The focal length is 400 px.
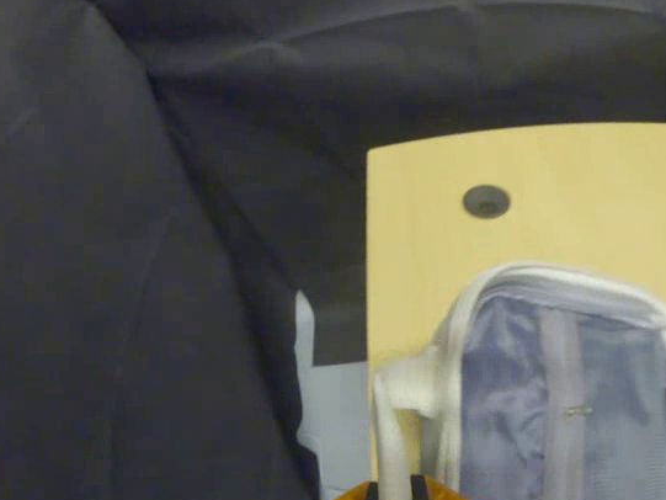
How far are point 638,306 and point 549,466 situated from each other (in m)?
0.11

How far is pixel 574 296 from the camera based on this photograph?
6.79 inches

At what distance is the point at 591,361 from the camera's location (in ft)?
0.55

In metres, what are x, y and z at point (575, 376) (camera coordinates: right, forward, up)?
(0.123, 0.163, -0.070)

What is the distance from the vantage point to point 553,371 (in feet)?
0.54

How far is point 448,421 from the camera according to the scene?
0.15 metres

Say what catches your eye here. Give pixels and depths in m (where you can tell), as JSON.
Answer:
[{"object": "small white suitcase", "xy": [559, 410], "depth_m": 0.155}, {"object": "wooden table", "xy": [657, 189]}]

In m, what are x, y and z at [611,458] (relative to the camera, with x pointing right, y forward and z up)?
(0.143, 0.138, -0.118)

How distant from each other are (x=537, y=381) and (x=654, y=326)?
0.290ft

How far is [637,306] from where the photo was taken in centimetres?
16.5

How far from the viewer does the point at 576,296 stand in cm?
17.2

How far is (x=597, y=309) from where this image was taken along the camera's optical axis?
174mm

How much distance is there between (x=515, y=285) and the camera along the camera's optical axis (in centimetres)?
17.7

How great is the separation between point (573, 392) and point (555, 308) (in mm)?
51
